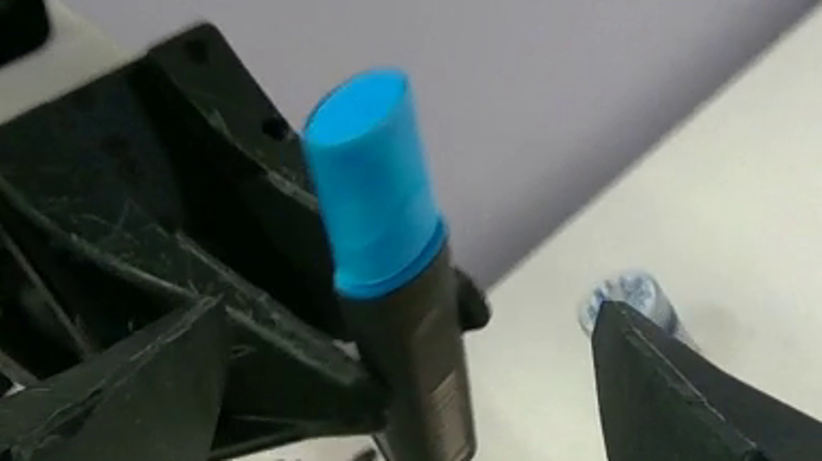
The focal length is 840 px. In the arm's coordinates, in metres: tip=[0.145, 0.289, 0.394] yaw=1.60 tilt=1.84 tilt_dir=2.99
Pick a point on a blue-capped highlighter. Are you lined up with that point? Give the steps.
Blue-capped highlighter: pixel (366, 156)
Where the gripper would land, going straight down: below the picture
Error right in the picture ≈ 0.011 m
Error up in the picture ≈ 0.004 m
Picture right, in the arm's axes = (cos(yaw), sin(yaw)) = (cos(1.60), sin(1.60)) = (-0.029, 1.000)
Picture up, in the arm's axes = (-sin(yaw), cos(yaw)) = (-1.000, -0.029)
Move = error right × picture right + error up × picture up = 0.011 × (-0.029, 1.000) + 0.004 × (-1.000, -0.029) = (-0.004, 0.011) m
Goal = tip + move = (0.145, 0.289) + (-0.004, 0.011) = (0.141, 0.300) m
Distance to move = √((-0.004)² + 0.011²) = 0.012 m
Lined up (within 0.02 m)? 0.012 < 0.02, so yes
